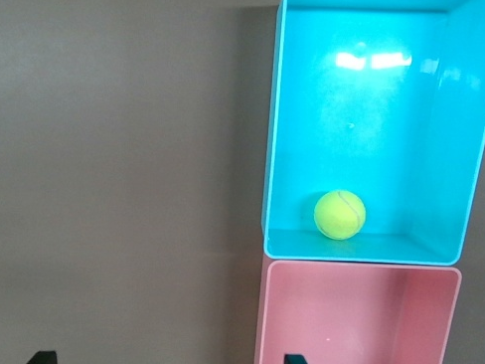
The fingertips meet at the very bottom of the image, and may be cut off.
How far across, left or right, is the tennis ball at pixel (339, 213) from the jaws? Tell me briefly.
About 19.7 cm right, I think.
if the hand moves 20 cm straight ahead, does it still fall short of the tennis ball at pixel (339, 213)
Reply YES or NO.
YES
